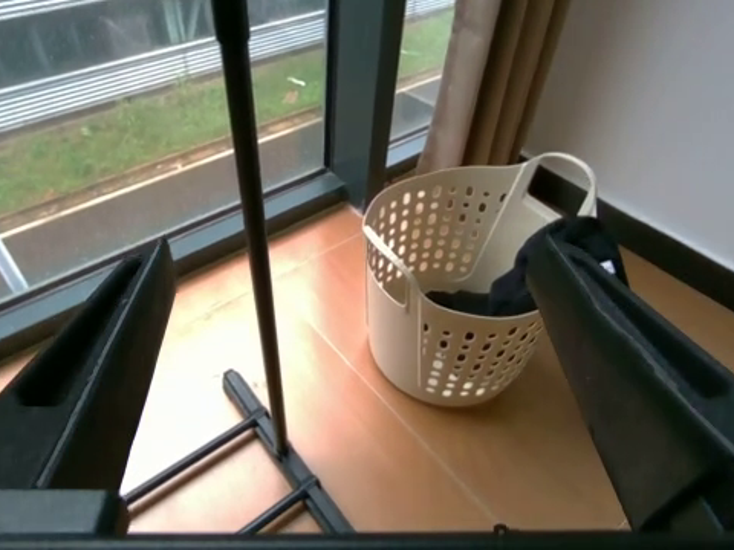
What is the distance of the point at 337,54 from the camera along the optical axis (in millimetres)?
1167

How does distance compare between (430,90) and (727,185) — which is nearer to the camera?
(727,185)

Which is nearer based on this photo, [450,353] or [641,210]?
[450,353]

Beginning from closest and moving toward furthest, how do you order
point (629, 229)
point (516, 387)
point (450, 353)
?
1. point (450, 353)
2. point (516, 387)
3. point (629, 229)

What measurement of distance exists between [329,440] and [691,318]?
33.79 inches

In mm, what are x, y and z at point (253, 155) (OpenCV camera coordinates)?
(-103, -108, 439)

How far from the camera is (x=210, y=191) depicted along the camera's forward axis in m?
1.174

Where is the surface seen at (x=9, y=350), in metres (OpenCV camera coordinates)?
(-0.723, 0.154, 0.940)

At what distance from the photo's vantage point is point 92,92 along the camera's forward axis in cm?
88.8

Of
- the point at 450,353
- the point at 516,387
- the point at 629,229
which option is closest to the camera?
the point at 450,353

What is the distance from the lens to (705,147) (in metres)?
1.116

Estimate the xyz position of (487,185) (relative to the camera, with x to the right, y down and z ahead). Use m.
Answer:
(0.232, -0.177, 1.011)

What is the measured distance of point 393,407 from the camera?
966mm

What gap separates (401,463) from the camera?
88.6cm

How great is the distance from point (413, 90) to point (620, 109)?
50.2cm

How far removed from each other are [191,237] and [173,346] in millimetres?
281

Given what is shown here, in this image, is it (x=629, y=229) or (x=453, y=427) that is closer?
(x=453, y=427)

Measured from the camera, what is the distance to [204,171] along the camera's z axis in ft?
3.728

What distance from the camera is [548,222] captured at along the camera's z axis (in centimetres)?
97.5

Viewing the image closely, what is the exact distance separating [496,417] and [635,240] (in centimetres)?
64.4

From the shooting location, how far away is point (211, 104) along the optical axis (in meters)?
1.062

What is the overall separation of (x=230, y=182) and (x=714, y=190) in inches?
42.52

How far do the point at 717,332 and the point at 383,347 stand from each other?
0.759 metres
